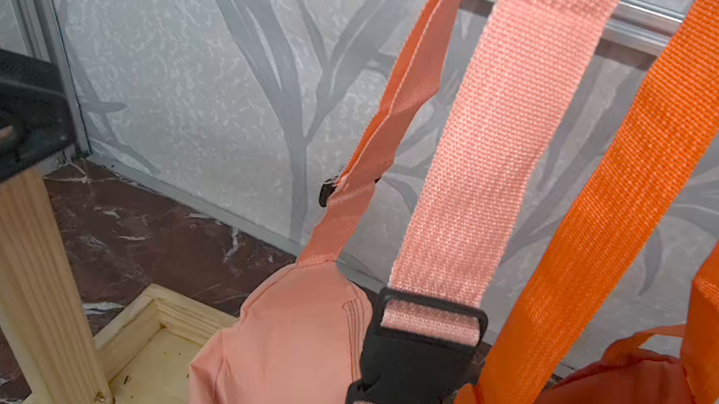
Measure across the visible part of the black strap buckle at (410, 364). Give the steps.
Physical size: about 4.3 cm
Opposite edges: (362, 349), (463, 381)
Apparent size = sqrt((463 - 362)^2 + (381 - 349)^2) = 106 px
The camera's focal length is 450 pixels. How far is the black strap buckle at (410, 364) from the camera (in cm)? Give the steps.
Depth = focal length * physical size / apparent size = 450 * 4.3 / 106 = 18.3 cm
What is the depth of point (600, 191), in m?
0.184
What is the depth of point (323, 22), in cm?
49.4
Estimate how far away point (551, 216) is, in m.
0.514
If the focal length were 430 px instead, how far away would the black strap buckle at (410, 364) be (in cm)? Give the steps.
Depth = focal length * physical size / apparent size = 430 * 4.3 / 106 = 17.4 cm
